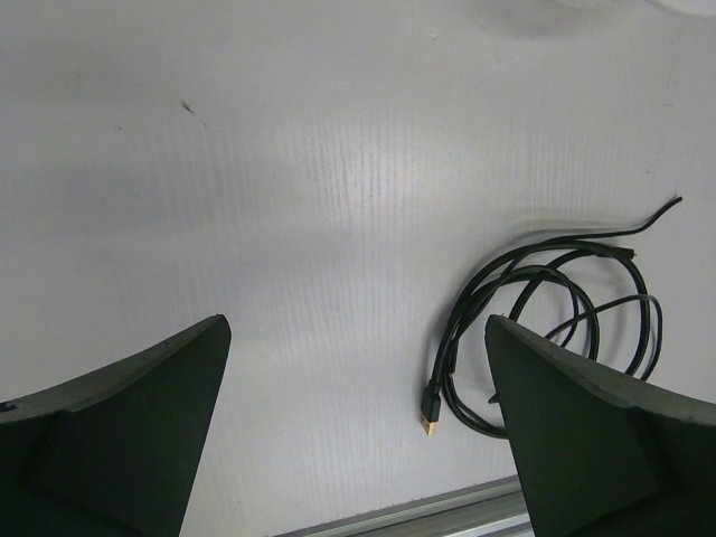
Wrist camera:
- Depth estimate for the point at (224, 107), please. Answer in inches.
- 8.6 in.
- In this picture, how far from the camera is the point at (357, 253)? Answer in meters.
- 0.255 m.
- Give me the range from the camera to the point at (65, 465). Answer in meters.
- 0.068 m.
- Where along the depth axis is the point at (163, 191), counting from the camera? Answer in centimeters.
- 22.0 cm.
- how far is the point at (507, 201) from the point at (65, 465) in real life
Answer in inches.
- 10.1 in.
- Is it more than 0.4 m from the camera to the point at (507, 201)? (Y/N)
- N.
